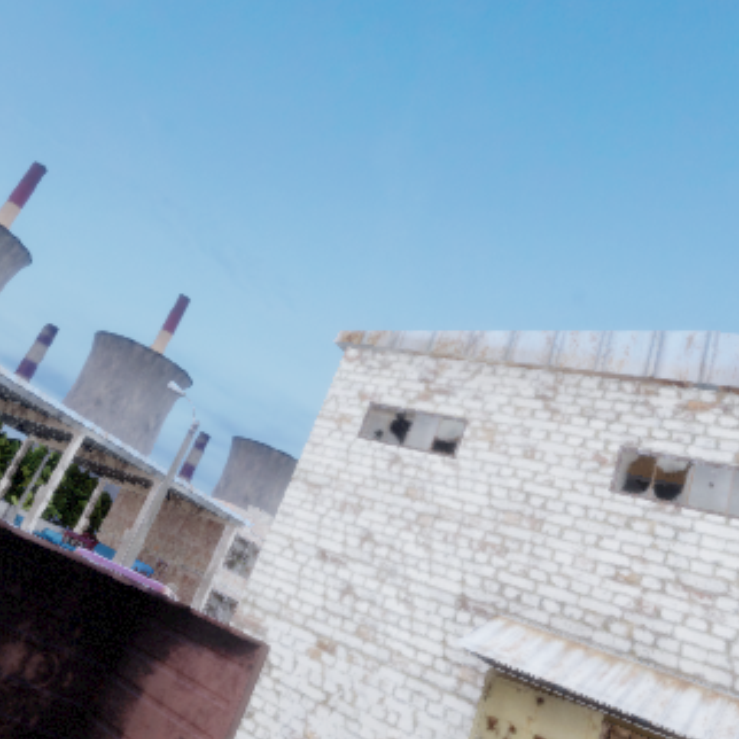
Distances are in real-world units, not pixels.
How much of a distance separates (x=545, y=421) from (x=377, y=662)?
6.45m

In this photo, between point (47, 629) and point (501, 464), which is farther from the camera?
point (501, 464)

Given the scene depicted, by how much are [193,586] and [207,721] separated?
37.1 metres

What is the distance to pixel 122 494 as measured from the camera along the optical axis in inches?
2015

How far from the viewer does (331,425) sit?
20.2m

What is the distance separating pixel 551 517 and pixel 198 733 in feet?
30.0

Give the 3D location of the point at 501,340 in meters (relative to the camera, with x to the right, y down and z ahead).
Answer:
(3.19, -0.76, 18.68)

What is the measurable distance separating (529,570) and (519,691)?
2376 millimetres

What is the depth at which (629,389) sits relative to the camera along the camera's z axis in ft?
55.5

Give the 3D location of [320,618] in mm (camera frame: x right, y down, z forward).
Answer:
(-1236, 5705, 17589)

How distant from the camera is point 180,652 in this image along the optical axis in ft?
34.0

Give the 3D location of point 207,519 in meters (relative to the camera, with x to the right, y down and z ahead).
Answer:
(-10.39, 9.38, 46.62)

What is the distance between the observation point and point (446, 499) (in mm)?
17626

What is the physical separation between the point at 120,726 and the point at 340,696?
7.12 meters

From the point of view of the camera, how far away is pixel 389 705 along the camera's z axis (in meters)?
16.0

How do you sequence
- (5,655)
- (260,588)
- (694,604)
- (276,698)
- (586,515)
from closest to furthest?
(5,655)
(694,604)
(586,515)
(276,698)
(260,588)

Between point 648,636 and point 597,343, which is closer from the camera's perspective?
point 648,636

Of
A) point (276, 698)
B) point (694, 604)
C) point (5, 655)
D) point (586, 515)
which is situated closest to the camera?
point (5, 655)

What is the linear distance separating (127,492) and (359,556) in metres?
37.4

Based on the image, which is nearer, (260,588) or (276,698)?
(276,698)

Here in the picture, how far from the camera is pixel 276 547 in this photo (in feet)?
62.6

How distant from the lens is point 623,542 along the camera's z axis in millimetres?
15474

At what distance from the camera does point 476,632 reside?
14.9 metres
